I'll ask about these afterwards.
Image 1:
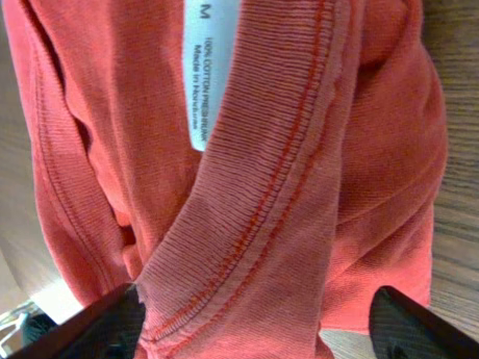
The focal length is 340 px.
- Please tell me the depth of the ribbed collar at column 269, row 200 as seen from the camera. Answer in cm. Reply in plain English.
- The camera is separated from the ribbed collar at column 269, row 200 by 8.8 cm.
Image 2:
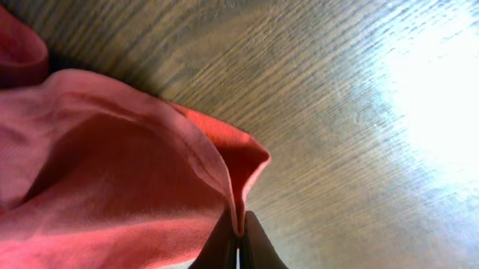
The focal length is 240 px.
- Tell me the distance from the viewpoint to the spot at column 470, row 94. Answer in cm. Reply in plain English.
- The camera's distance to the spot at column 470, row 94 comes out to 9.2 cm.
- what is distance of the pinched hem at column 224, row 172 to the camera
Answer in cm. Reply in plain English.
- The camera depth at the pinched hem at column 224, row 172 is 10.6 cm.
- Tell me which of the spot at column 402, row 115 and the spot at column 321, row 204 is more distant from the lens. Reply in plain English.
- Given the spot at column 402, row 115 and the spot at column 321, row 204, the farther one from the lens is the spot at column 321, row 204.
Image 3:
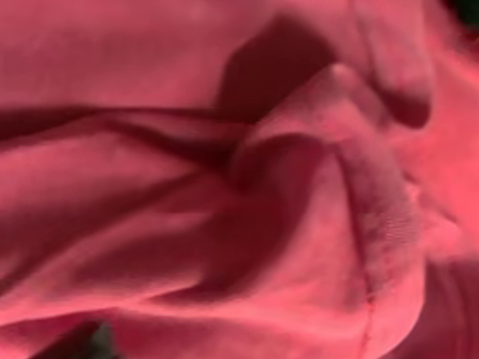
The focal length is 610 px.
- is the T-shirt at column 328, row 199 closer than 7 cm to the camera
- no
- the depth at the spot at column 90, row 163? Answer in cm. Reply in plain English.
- The camera's distance to the spot at column 90, row 163 comes out to 14.2 cm.
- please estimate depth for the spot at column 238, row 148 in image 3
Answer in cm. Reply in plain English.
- The range from the camera to the spot at column 238, row 148 in image 3 is 14.3 cm.
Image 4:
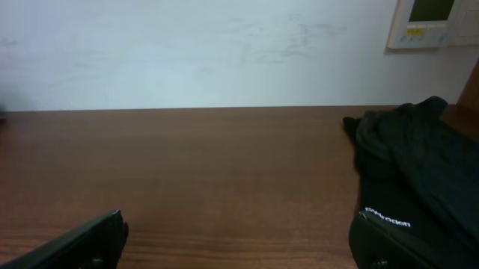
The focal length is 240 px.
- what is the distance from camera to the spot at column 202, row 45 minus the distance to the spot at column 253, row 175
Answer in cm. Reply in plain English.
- Compared with the spot at column 253, row 175, the spot at column 202, row 45 is farther from the lens by 16.8 cm.
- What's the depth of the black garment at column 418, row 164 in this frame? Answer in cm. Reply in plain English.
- From the lens, the black garment at column 418, row 164 is about 36.6 cm away.
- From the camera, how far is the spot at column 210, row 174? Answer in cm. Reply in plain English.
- The depth of the spot at column 210, row 174 is 39.6 cm.
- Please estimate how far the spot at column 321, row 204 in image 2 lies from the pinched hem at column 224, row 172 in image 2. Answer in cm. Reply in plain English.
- From the spot at column 321, row 204 in image 2 to the pinched hem at column 224, row 172 in image 2 it is 5.5 cm.
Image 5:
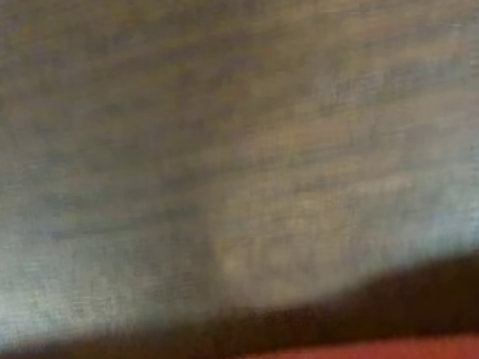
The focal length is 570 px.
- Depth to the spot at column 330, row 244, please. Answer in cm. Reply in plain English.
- The photo places the spot at column 330, row 244 at a depth of 10.4 cm.
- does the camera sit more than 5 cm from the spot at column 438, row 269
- yes
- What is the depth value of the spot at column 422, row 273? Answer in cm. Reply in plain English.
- The depth of the spot at column 422, row 273 is 10.3 cm.
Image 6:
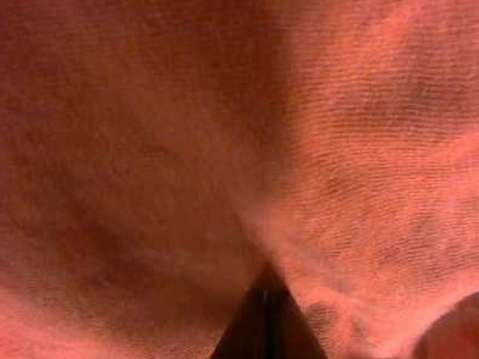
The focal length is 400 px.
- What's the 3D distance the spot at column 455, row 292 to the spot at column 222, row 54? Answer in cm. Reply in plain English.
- The spot at column 455, row 292 and the spot at column 222, row 54 are 7.1 cm apart.
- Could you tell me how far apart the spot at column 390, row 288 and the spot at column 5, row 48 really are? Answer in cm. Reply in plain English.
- Between the spot at column 390, row 288 and the spot at column 5, row 48, the distance is 8.3 cm.
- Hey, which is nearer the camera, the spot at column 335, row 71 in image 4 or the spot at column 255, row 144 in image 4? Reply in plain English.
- Between the spot at column 335, row 71 in image 4 and the spot at column 255, row 144 in image 4, the one closer to the camera is the spot at column 255, row 144 in image 4.
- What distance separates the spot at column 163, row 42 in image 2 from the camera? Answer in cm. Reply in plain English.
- Looking through the camera, the spot at column 163, row 42 in image 2 is about 8.5 cm away.
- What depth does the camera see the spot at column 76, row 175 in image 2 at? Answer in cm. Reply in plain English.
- The spot at column 76, row 175 in image 2 has a depth from the camera of 11.1 cm.
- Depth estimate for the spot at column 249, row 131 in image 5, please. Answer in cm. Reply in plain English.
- The photo places the spot at column 249, row 131 in image 5 at a depth of 10.1 cm.
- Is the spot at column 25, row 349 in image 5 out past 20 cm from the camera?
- no
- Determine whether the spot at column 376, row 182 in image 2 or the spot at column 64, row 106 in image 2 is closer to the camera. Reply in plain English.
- Looking at the spot at column 376, row 182 in image 2 and the spot at column 64, row 106 in image 2, what sits nearer the lens is the spot at column 64, row 106 in image 2.
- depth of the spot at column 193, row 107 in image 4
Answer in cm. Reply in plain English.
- The spot at column 193, row 107 in image 4 lies at roughly 63.7 cm from the camera.
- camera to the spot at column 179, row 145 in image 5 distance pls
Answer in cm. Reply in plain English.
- In camera coordinates, the spot at column 179, row 145 in image 5 has a depth of 10.4 cm.
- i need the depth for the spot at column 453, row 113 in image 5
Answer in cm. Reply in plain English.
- From the look of it, the spot at column 453, row 113 in image 5 is 9.5 cm from the camera.
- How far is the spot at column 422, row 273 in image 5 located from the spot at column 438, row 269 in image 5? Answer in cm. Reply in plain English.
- The distance from the spot at column 422, row 273 in image 5 to the spot at column 438, row 269 in image 5 is 0.3 cm.
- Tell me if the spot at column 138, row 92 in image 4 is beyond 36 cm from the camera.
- yes
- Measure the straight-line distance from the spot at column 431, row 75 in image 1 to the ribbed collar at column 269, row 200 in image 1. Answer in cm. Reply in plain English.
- The distance from the spot at column 431, row 75 in image 1 to the ribbed collar at column 269, row 200 in image 1 is 5.8 cm.
